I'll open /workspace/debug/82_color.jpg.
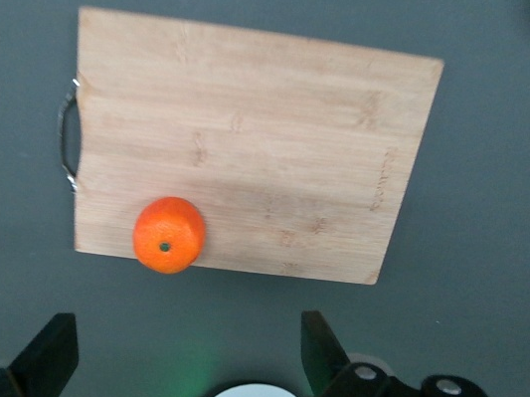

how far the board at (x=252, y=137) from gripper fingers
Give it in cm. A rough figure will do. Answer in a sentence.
The Euclidean distance from the gripper fingertips to the board at (x=252, y=137) is 24 cm.
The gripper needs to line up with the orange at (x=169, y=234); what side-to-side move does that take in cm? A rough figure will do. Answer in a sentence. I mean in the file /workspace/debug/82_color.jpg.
The horizontal offset in the image from the tool tip to the orange at (x=169, y=234) is 3 cm to the left.
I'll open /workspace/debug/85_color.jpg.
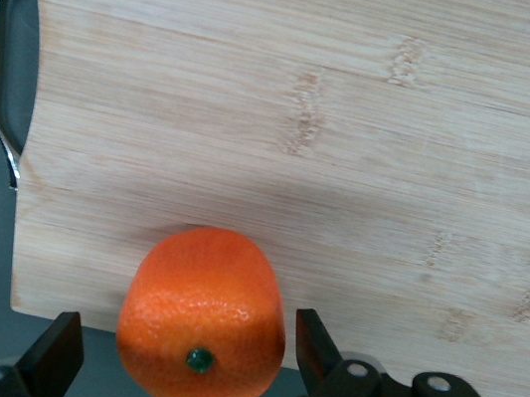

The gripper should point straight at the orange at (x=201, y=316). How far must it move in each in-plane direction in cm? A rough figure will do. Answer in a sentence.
The sideways and vertical offset from the gripper's axis to the orange at (x=201, y=316) is 1 cm to the right and 2 cm up.
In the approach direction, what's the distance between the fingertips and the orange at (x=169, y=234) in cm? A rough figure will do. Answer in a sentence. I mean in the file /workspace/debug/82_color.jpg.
The forward distance from the fingertips along the gripper's pointing direction to the orange at (x=169, y=234) is 19 cm.
